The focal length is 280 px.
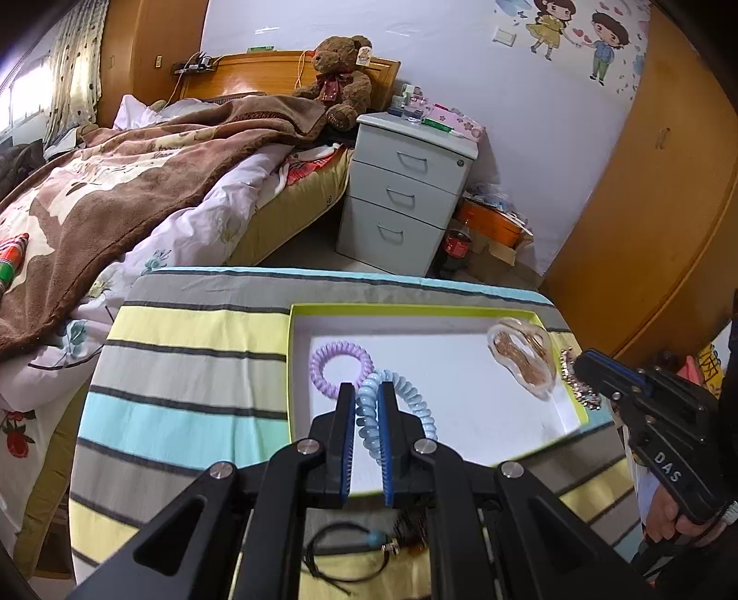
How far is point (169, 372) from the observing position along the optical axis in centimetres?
19.3

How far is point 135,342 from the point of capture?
0.20 m

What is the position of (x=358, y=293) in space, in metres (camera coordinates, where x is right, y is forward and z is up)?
(-0.007, 0.298, 0.025)

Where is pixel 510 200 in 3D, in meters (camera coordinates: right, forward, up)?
(0.646, 1.064, 0.519)

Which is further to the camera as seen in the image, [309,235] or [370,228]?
[309,235]

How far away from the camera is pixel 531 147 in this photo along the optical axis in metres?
0.95

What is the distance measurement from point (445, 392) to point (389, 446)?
17.5 cm

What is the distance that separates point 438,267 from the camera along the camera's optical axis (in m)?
1.14

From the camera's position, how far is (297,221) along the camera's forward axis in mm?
786

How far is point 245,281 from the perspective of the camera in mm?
276

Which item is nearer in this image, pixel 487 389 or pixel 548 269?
pixel 487 389

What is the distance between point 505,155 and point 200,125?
4.261ft

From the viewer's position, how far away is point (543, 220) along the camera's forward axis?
114.0cm

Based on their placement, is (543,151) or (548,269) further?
(548,269)

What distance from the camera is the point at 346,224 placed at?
1.04 metres

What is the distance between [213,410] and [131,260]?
1.106 feet

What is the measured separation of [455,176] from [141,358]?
907mm

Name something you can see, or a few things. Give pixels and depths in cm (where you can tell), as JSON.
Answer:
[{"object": "purple coil hair tie", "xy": [340, 363]}, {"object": "light blue coil hair tie", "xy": [410, 399]}, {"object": "green-rimmed white tray", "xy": [406, 309], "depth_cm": 25.7}, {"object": "sparkly metal hair clip", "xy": [577, 383]}, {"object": "striped cloth", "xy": [185, 369], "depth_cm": 19.9}, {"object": "teal bead", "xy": [376, 538], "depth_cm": 14.2}]
